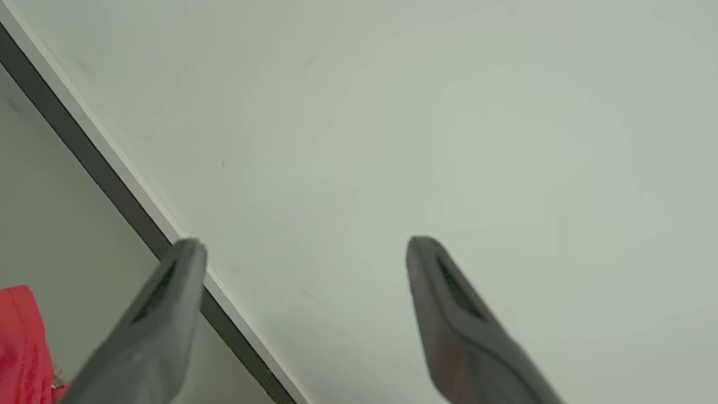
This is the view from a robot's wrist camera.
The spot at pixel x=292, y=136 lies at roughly 68.4 cm from the camera.
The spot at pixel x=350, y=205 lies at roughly 74.5 cm from the camera.
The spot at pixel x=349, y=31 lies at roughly 60.8 cm from the camera.
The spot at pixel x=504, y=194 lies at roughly 73.3 cm from the camera.
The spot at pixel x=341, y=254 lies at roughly 79.5 cm from the camera.
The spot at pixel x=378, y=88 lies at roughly 64.9 cm from the camera.
